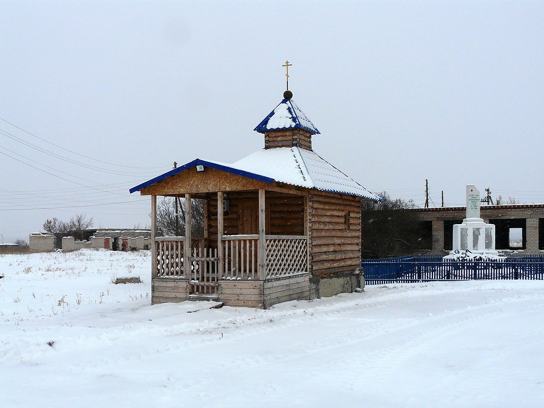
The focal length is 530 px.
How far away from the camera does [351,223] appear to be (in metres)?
17.7

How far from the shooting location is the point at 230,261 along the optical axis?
1556 cm

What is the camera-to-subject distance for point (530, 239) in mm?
37188

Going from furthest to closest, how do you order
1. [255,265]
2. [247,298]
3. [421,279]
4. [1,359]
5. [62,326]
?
[421,279]
[255,265]
[247,298]
[62,326]
[1,359]

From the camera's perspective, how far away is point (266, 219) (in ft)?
49.6

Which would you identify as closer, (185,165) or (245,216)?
(185,165)

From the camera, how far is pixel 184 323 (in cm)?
1034

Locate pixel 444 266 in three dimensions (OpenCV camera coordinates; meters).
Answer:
(7.56, 2.73, 23.02)

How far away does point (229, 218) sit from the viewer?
1578 centimetres

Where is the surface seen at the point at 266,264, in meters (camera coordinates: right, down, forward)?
(-0.12, 1.45, 12.70)

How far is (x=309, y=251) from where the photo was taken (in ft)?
48.1

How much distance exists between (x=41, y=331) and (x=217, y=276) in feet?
17.3

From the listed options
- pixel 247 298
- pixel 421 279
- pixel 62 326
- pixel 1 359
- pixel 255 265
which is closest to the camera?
pixel 1 359

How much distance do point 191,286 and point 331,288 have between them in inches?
181

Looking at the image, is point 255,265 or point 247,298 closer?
point 247,298

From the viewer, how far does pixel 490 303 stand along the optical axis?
14.2 metres

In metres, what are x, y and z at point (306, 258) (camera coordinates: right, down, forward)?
(0.94, 1.50, 14.58)

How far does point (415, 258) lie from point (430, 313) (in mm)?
14242

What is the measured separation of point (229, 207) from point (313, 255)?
2912 millimetres

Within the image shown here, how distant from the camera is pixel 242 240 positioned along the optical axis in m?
12.7

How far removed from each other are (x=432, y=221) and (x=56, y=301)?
31503 mm

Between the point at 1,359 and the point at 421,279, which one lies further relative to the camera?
the point at 421,279

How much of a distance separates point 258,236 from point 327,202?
3825mm
